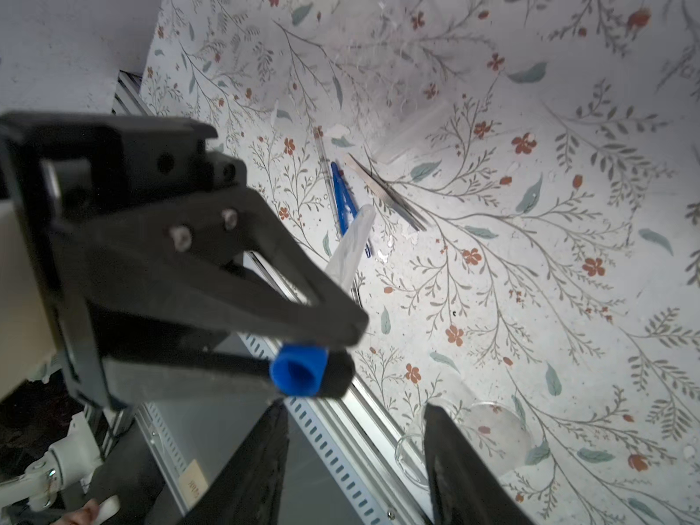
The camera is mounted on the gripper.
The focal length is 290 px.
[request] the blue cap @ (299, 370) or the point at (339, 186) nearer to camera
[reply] the blue cap @ (299, 370)
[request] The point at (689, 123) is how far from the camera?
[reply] 0.186 meters
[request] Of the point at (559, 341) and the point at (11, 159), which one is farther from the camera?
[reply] the point at (559, 341)
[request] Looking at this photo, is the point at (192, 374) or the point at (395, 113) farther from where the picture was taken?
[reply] the point at (395, 113)
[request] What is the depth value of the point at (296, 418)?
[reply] 0.412 meters
